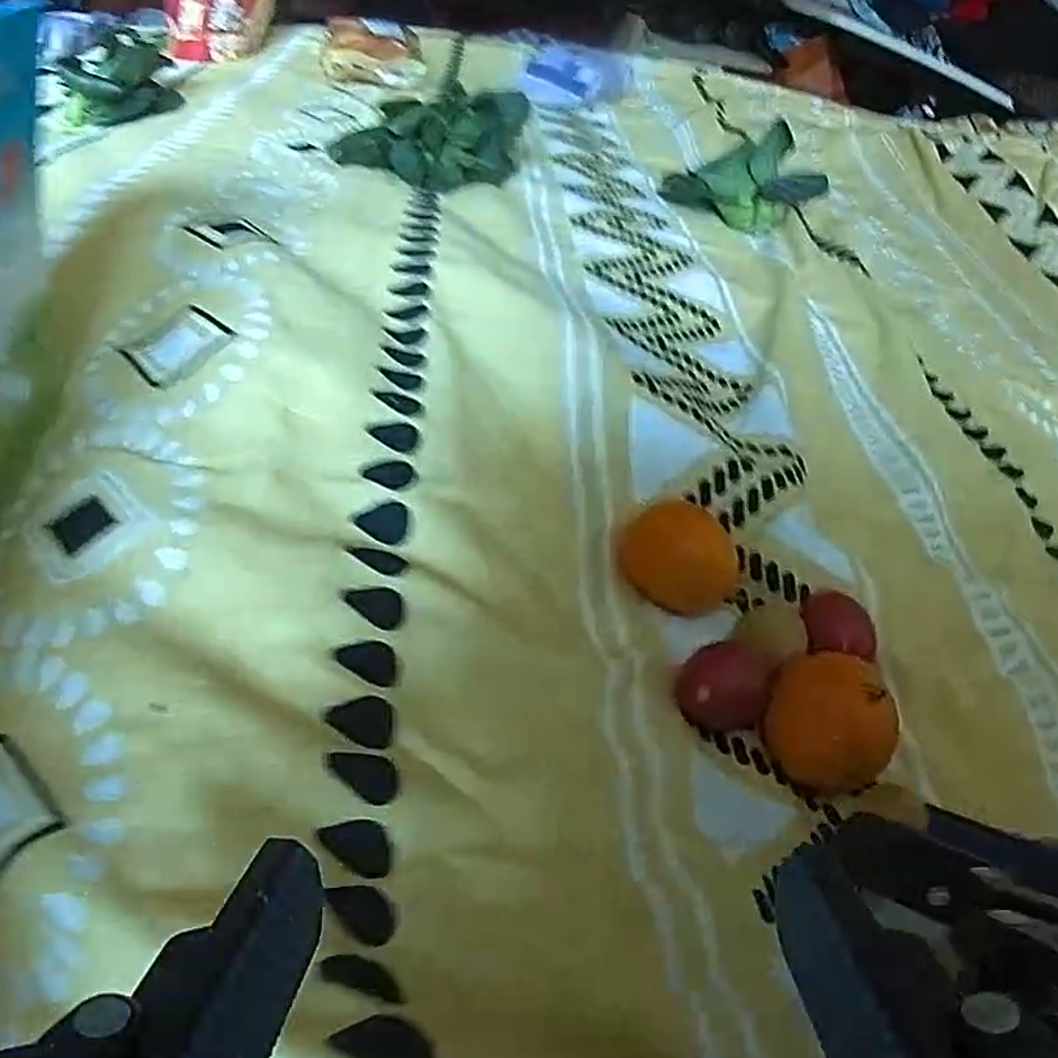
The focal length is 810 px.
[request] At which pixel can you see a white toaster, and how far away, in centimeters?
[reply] This image doesn't seem to have a white toaster in it.
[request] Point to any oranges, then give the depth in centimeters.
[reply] (676, 558), 24.6 centimeters
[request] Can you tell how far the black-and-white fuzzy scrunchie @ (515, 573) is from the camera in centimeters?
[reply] I can't tell, because I don't see any black-and-white fuzzy scrunchie.
